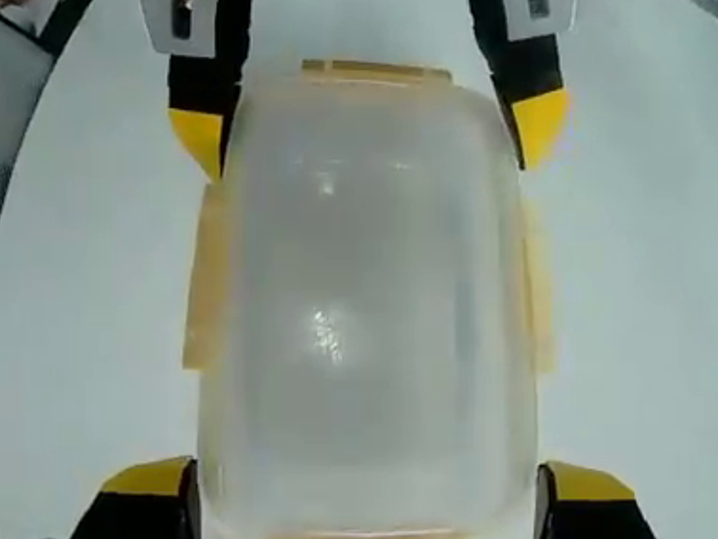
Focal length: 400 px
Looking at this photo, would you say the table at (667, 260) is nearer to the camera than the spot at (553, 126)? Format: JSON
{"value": false}
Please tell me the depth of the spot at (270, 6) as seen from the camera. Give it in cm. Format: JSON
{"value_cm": 25.3}
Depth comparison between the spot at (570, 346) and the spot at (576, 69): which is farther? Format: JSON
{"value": "spot at (576, 69)"}
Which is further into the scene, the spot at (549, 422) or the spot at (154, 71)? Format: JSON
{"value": "spot at (154, 71)"}
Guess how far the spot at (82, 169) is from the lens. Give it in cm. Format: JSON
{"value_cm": 20.4}
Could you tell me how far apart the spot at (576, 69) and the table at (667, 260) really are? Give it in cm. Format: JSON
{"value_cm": 16.7}
